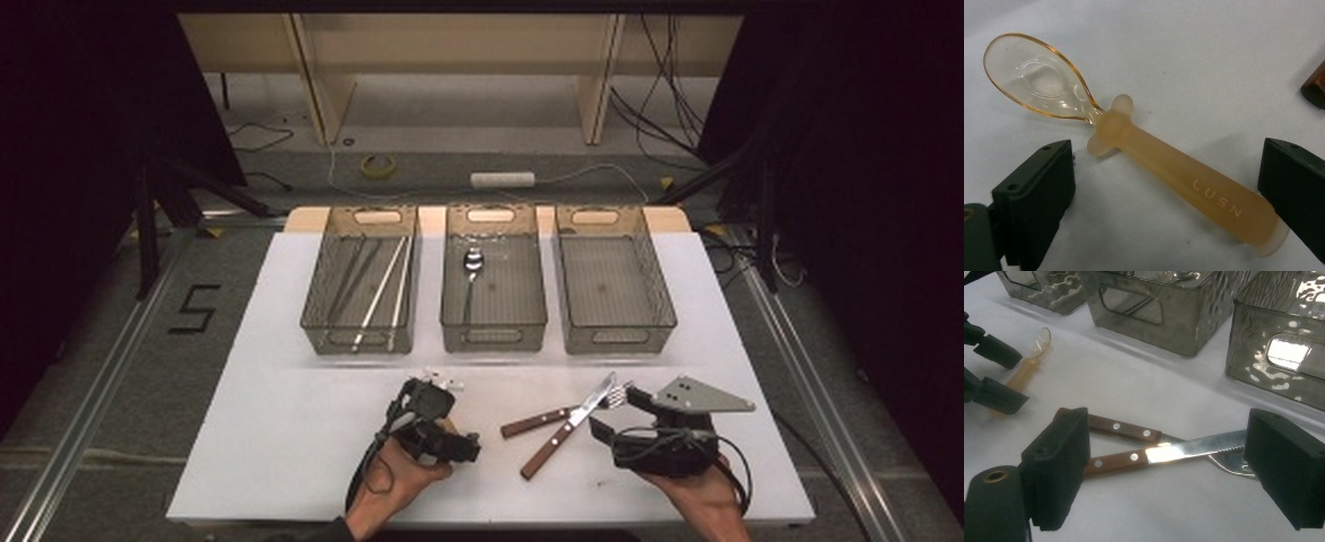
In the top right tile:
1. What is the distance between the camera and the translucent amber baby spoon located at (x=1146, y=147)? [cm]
9.7 cm
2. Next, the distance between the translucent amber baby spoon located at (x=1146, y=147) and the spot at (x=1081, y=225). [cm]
4.1 cm
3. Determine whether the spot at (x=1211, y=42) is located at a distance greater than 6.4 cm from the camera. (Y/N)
Y
